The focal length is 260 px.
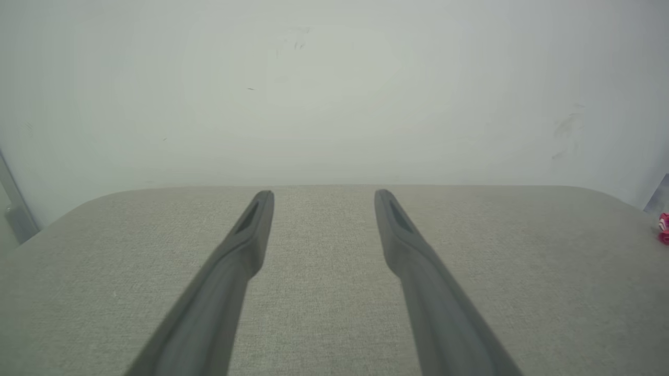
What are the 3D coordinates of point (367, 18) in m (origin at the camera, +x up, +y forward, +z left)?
(0.334, 0.526, -0.069)

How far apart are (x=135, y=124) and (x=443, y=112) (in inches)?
28.30

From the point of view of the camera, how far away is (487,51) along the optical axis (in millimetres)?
583

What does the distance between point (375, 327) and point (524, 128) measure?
70.8 centimetres

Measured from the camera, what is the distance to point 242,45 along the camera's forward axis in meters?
0.52

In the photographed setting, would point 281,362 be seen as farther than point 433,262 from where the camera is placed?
Yes

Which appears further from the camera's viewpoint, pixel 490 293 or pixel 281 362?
pixel 490 293

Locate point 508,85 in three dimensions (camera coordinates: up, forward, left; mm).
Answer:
(234, 622, -430)

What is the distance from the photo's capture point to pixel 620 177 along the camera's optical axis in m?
0.80

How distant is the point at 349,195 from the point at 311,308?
0.24 metres

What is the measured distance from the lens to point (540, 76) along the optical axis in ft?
2.04

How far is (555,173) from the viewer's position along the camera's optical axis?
756mm

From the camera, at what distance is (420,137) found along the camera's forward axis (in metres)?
0.65

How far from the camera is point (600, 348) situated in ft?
0.71

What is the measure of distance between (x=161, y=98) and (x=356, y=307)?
58.1cm

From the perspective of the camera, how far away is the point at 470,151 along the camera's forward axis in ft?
2.25

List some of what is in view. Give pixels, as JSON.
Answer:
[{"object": "garment", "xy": [663, 230]}]

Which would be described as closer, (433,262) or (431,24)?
(433,262)
